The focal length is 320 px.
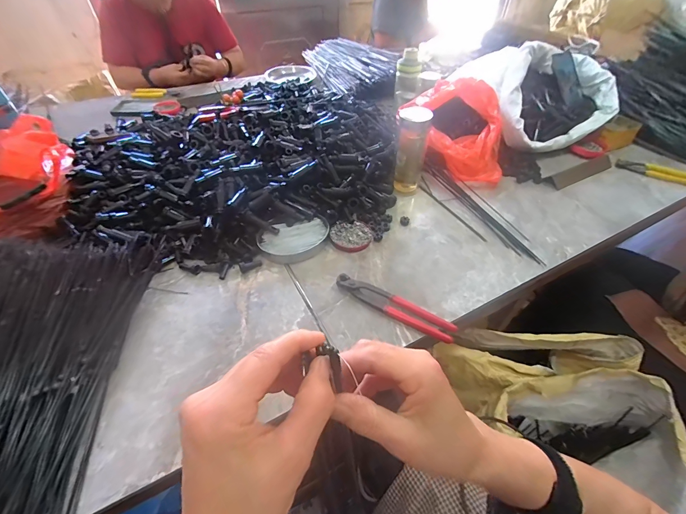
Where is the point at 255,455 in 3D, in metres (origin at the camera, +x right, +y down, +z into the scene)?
(-0.046, 0.104, 0.169)

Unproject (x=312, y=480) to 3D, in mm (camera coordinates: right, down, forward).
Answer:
(-50, 362, 522)

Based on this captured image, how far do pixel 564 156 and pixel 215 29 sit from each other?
1329 millimetres

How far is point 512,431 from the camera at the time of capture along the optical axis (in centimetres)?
51.5

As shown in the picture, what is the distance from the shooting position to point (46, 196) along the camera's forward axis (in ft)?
1.93

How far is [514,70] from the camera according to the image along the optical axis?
31.97 inches

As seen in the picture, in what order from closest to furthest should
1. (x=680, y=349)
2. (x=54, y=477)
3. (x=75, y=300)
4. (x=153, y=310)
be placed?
(x=54, y=477) < (x=75, y=300) < (x=153, y=310) < (x=680, y=349)

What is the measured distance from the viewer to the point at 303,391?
19.4 centimetres

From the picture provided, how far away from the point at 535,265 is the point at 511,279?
0.07 metres

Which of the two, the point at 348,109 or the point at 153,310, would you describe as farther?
the point at 348,109

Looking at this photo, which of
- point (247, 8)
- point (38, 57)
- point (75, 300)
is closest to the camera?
point (75, 300)

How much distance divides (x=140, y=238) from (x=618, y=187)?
102.0cm

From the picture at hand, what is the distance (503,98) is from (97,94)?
4.798ft

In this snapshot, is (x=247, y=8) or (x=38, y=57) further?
(x=247, y=8)

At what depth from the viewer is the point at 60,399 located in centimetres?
38.3

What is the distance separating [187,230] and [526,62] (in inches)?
35.50

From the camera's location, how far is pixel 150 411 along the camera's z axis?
0.41 metres

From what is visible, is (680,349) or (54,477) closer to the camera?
(54,477)

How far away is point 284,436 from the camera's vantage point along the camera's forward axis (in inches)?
7.05

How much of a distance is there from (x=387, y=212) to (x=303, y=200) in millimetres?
177

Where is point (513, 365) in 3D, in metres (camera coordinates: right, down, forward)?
(0.323, 0.207, 0.608)

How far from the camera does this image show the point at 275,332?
487 millimetres

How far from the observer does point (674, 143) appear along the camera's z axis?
81.3 centimetres
